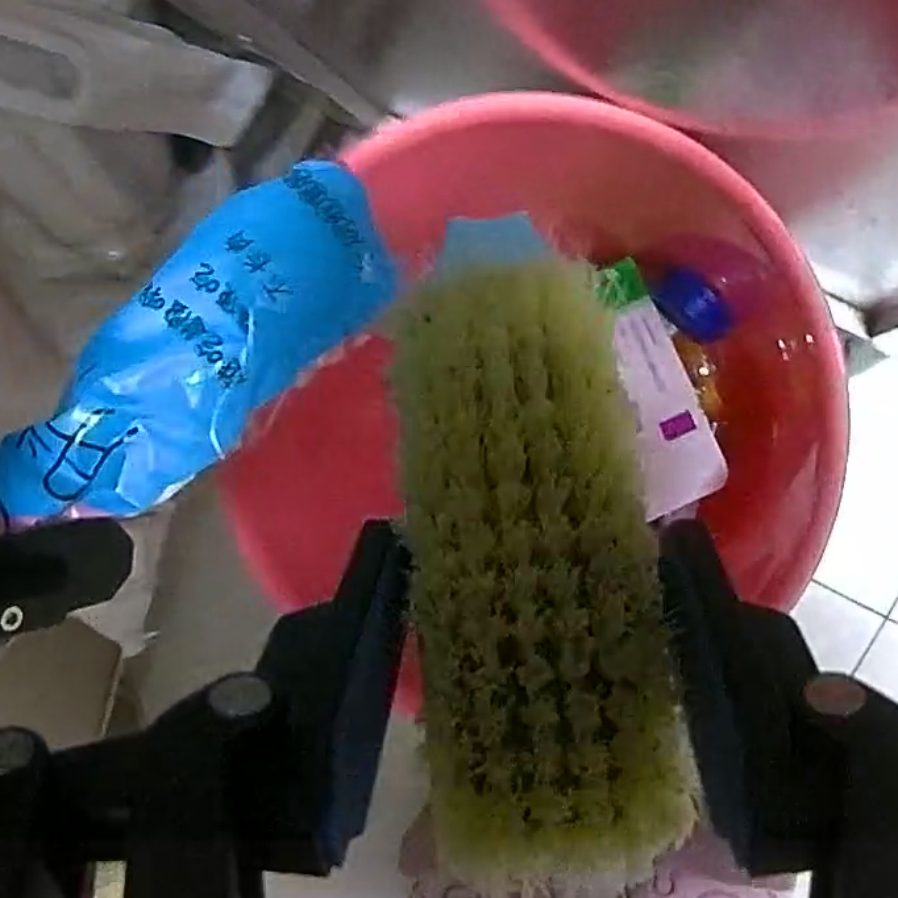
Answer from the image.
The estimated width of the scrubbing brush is 1.4 inches.
